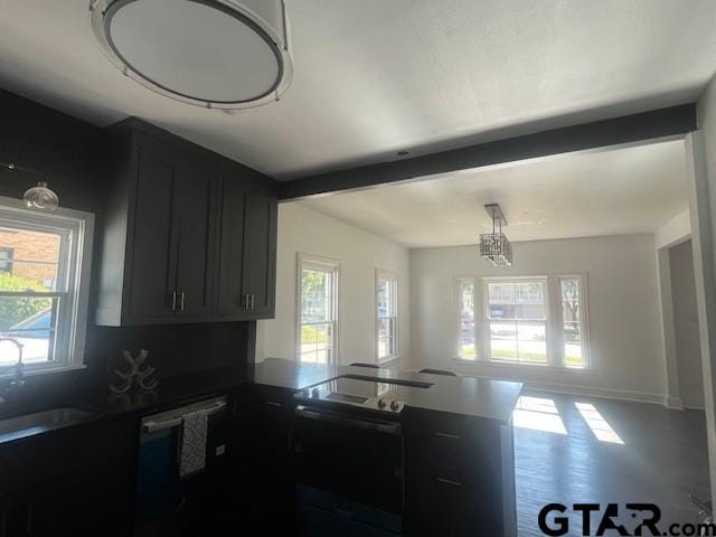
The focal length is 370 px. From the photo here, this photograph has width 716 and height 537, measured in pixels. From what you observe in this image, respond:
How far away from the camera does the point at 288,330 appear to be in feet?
12.9

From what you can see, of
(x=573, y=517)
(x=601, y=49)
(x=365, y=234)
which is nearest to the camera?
(x=601, y=49)

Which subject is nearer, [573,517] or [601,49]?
[601,49]

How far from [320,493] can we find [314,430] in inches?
14.5

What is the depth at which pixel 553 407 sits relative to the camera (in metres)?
5.20

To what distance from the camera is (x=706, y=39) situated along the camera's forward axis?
5.22 ft

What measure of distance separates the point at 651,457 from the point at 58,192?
538cm

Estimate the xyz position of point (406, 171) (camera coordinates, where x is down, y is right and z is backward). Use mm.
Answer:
(-760, 382, -2887)

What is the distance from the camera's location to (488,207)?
4188 millimetres

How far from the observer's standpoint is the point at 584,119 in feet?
7.37

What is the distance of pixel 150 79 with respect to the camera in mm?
1201

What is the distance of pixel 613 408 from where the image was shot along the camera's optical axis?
17.1ft

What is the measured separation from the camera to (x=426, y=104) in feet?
6.93

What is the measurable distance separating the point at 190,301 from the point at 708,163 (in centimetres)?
324

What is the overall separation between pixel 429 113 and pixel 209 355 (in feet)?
8.29

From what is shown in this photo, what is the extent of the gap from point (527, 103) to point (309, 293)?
305 cm

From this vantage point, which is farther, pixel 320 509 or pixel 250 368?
pixel 250 368

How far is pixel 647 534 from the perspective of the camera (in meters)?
2.47

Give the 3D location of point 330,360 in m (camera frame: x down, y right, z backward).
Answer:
(1.17, -0.35, -4.68)

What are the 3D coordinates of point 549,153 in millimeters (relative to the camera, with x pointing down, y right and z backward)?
(-745, 1247, -2389)

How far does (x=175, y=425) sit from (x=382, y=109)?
87.1 inches

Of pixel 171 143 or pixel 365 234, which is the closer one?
pixel 171 143

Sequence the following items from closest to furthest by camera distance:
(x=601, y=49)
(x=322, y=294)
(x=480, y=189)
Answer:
(x=601, y=49)
(x=480, y=189)
(x=322, y=294)
